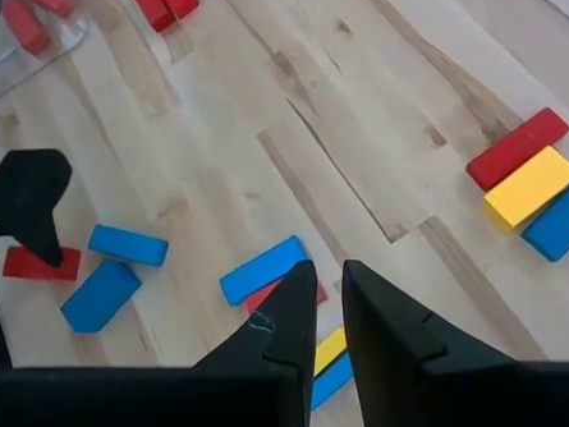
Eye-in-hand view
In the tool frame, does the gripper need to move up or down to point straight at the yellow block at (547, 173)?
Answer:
down
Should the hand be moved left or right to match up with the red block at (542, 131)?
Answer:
right
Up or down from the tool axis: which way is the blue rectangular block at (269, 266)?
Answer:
down
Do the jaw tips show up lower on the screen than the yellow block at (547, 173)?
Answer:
Yes
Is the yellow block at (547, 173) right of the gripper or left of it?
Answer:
right
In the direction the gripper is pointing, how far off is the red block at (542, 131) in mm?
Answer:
221
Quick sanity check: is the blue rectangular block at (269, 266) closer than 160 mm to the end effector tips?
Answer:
No
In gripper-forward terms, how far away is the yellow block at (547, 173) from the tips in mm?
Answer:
187
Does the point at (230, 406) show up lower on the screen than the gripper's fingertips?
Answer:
Yes
